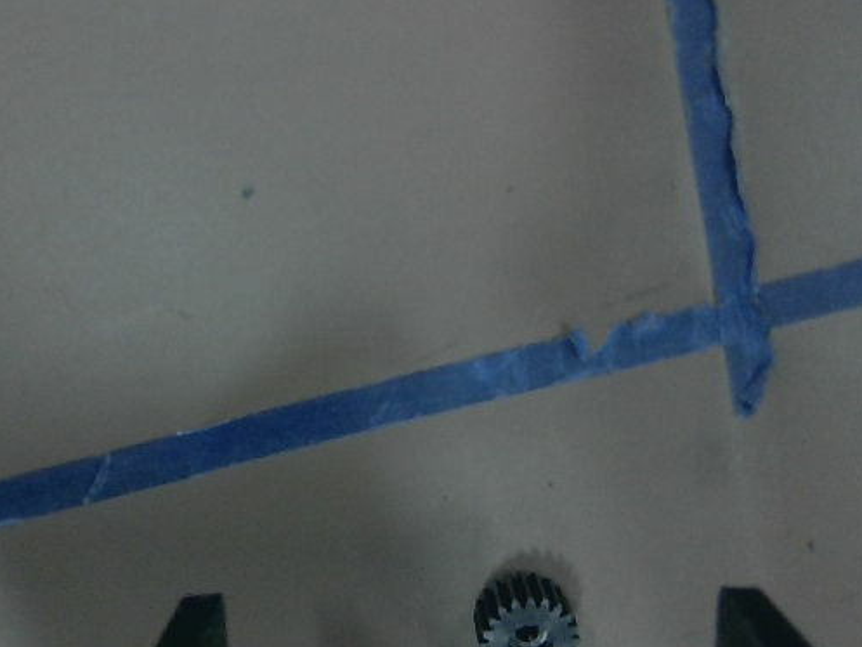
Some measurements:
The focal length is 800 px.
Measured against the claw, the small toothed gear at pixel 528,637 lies right.
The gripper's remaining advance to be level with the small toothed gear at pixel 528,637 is 0.015 meters.
